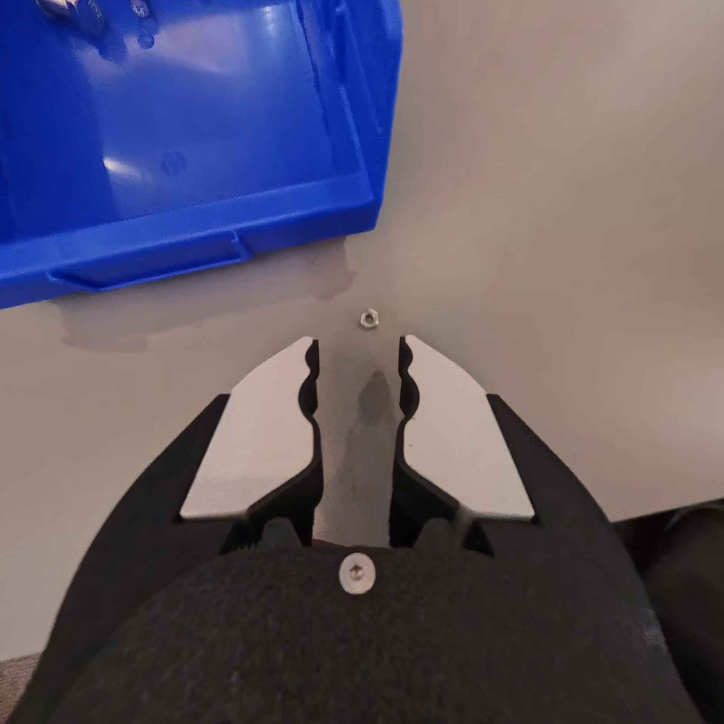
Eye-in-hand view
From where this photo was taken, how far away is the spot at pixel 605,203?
7 in
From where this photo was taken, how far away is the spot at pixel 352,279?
7 in
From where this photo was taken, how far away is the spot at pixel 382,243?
7 in
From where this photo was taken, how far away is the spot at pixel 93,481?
7 in
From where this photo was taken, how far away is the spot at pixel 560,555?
2 in
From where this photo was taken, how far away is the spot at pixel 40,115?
7 in
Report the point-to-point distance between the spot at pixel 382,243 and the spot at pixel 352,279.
1 in
